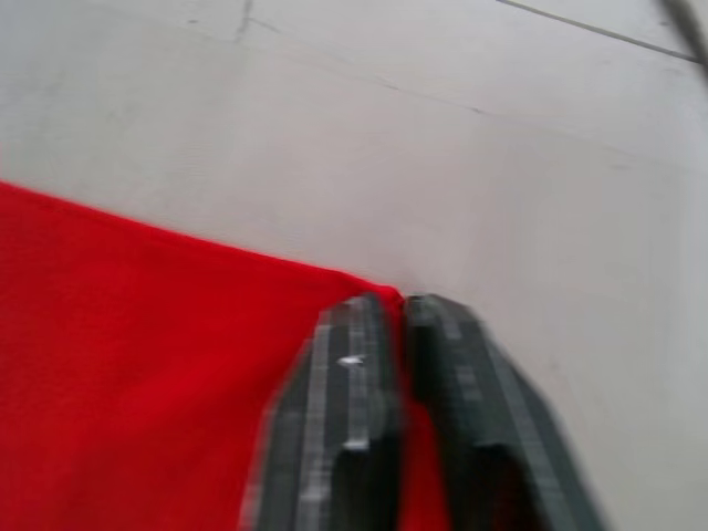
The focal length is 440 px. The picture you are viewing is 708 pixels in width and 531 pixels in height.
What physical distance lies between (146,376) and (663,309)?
11.6cm

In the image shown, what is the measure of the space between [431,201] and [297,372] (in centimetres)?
5.1

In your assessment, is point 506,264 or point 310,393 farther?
point 506,264

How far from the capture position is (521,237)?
0.099 metres

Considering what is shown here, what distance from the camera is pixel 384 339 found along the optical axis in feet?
0.258

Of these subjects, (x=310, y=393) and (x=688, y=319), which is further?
(x=688, y=319)

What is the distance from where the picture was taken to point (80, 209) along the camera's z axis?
9.9cm

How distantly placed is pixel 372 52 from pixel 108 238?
7.6cm

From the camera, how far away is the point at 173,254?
0.320ft

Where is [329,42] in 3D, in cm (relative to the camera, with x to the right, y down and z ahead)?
(-0.6, -5.4, 10.5)

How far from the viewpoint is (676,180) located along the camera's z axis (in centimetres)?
10.4

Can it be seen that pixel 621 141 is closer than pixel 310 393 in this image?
No

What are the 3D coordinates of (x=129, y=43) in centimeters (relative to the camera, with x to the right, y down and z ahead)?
(-5.6, -5.5, 10.7)

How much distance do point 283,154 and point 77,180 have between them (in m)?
0.049

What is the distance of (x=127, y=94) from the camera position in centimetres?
10.4

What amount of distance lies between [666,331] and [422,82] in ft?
0.266

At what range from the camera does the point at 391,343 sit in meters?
0.080

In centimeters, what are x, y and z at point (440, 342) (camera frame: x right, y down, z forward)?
(1.5, 1.4, 7.5)

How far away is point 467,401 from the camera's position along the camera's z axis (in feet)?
0.207

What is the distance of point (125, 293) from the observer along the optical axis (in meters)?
0.095

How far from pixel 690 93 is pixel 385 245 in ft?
0.294
